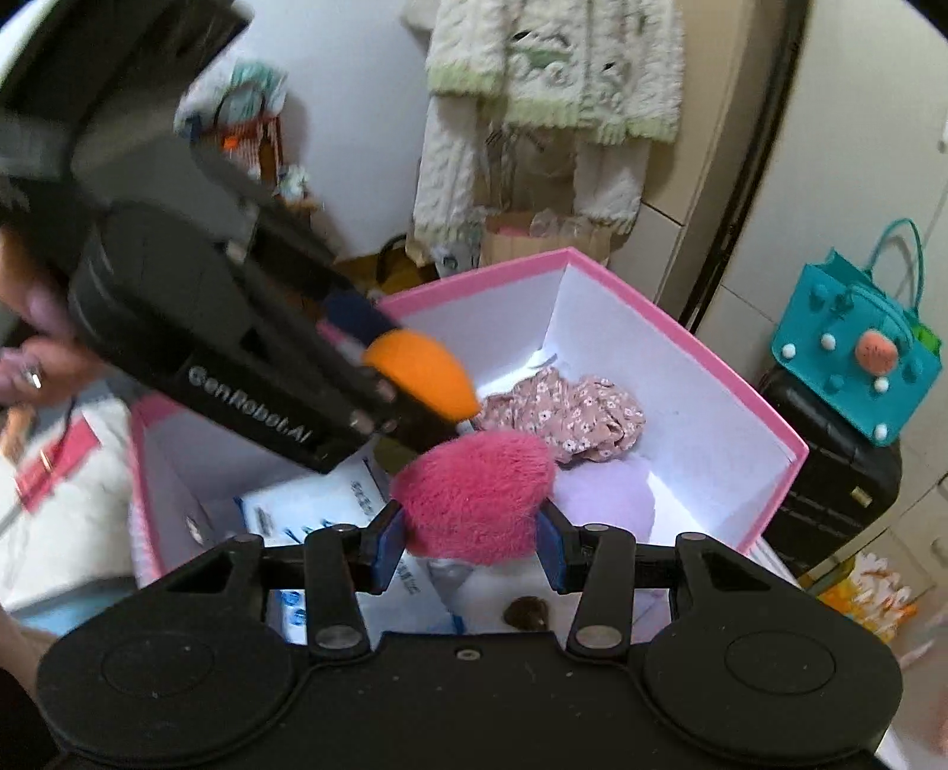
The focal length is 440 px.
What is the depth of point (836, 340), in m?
0.516
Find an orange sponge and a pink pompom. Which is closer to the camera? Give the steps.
Orange sponge: at (406, 356), depth ≈ 16.8 cm
Pink pompom: at (472, 496), depth ≈ 13.2 cm
Comparison: 13.2 < 16.8
Closer to the camera: pink pompom
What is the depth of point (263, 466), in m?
0.238
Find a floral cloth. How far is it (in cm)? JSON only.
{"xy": [593, 420], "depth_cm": 24.5}
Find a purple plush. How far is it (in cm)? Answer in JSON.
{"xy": [610, 493], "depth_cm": 24.6}
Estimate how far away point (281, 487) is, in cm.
22.9
